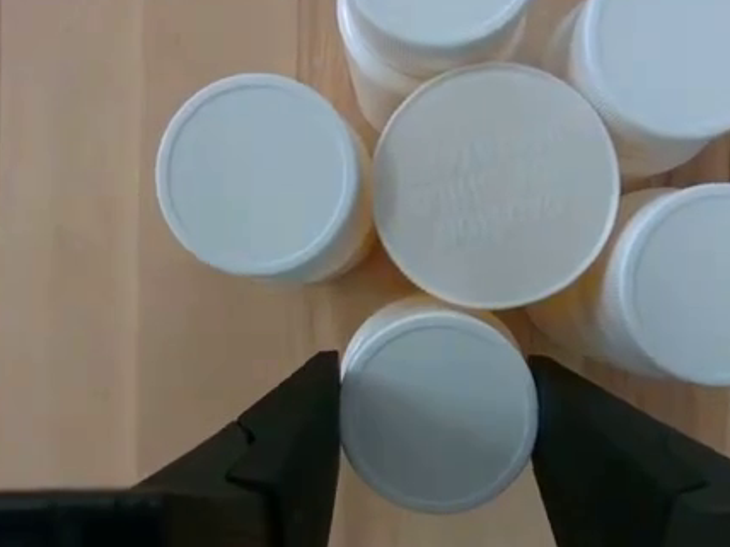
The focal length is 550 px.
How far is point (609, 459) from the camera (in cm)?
7.3
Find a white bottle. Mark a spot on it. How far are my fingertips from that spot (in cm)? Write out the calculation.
Where the fingertips would meet: at (442, 386), depth: about 11.0 cm
White bottle: at (691, 309), depth: about 9.4 cm
Ahead = object depth - fingertip depth = 9.4 - 11.0 = -1.6 cm
Right of the fingertips: about 4.1 cm
Down from the fingertips: about -1.6 cm
Total distance = sqrt(ahead^2 + right^2 + down^2) = sqrt((-1.6)^2 + 4.1^2 + (-1.6)^2) = 4.7 cm
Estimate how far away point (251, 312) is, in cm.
16.6
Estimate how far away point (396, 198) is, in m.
0.099
